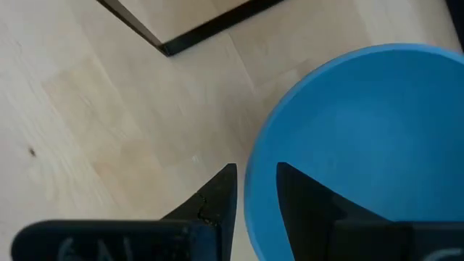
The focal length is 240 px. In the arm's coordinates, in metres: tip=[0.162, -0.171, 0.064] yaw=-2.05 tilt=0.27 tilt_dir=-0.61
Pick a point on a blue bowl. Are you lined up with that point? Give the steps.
Blue bowl: pixel (362, 138)
Where the gripper would land: (252, 167)
Gap right in the image: about 0.088 m
Gap up in the image: about 0.008 m
Image right, in the arm's axes = (cos(yaw), sin(yaw)) = (cos(-2.05), sin(-2.05)) = (-0.461, -0.887)
Image up, in the arm's axes = (-sin(yaw), cos(yaw)) = (0.887, -0.461)
Move = gap right * image right + gap up * image up = 0.088 * (-0.461, -0.887) + 0.008 * (0.887, -0.461) = (-0.033, -0.082) m
Goal = tip + move = (0.162, -0.171) + (-0.033, -0.082) = (0.129, -0.253) m
Length of the move = sqrt((-0.033)^2 + (-0.082)^2) = 0.088 m
Lined up (within 0.02 m)? 0.088 >= 0.02, so no
